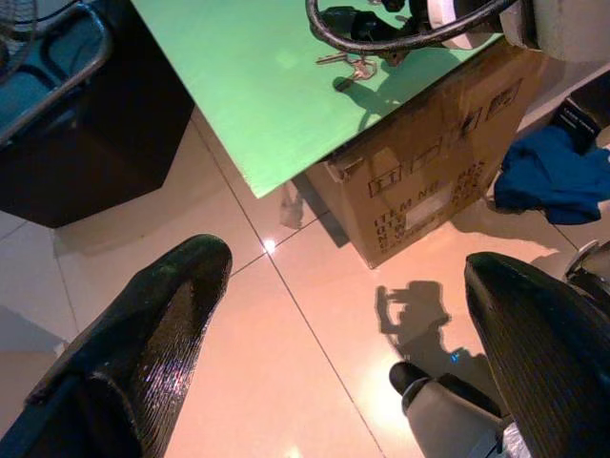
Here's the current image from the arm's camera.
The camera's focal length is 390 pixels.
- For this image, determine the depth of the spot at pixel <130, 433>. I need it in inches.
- 2.4 inches
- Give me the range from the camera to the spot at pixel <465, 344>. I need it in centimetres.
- 75.6 centimetres
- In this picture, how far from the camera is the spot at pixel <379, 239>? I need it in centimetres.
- 69.5 centimetres
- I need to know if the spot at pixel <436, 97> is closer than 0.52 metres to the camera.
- Yep
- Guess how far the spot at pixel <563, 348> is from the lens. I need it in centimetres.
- 6.6 centimetres
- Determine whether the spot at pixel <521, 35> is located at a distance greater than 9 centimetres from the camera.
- Yep
